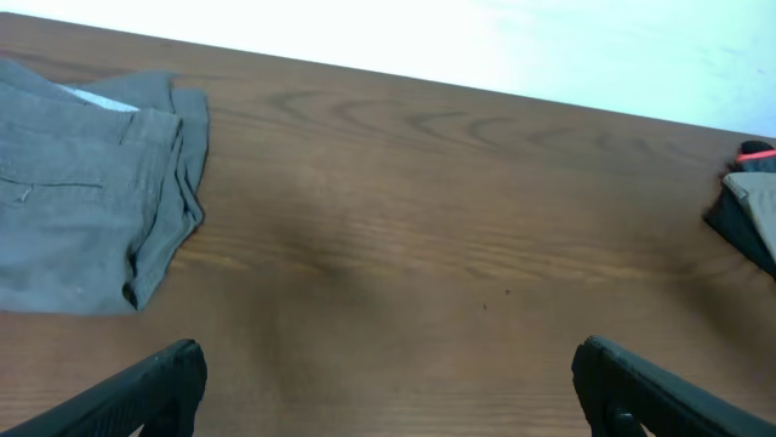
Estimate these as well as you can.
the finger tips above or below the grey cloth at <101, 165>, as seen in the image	below
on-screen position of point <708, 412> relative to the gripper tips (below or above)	below
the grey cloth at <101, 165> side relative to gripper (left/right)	left
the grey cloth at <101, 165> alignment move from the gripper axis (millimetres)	left by 294, then down by 53
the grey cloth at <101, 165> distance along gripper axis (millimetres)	308
